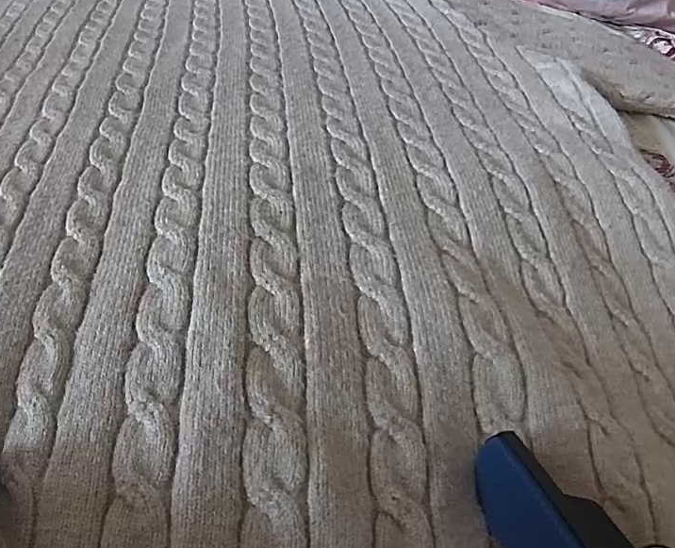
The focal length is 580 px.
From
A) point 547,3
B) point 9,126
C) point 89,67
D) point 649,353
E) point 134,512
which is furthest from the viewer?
point 547,3

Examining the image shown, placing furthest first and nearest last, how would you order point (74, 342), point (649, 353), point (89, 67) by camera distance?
1. point (89, 67)
2. point (649, 353)
3. point (74, 342)

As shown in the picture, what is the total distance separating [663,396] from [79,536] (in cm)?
14.0

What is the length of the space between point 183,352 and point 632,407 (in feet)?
0.361

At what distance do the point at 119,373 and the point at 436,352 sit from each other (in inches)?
2.84

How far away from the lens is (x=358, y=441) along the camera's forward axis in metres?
0.115

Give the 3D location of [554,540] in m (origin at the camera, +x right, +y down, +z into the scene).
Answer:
(0.036, 0.042, 0.081)

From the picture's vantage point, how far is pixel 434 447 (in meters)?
0.117

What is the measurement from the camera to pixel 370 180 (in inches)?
7.09

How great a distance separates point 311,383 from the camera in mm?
124

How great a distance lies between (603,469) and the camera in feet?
0.380

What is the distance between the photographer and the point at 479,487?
110 millimetres

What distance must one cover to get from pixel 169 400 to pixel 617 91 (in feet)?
0.916

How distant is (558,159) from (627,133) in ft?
0.155

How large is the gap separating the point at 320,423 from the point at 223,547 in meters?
0.033

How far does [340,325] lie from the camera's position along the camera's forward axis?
0.447 feet

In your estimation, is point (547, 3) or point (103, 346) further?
point (547, 3)

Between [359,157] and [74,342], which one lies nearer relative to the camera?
[74,342]

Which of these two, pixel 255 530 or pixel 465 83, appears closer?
pixel 255 530

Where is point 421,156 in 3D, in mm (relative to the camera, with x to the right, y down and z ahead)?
(29, -40, 194)

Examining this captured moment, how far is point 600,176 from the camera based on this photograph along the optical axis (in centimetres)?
19.8

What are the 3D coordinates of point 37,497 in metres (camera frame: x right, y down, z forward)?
(-0.057, 0.044, 0.095)

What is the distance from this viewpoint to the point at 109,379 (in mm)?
117
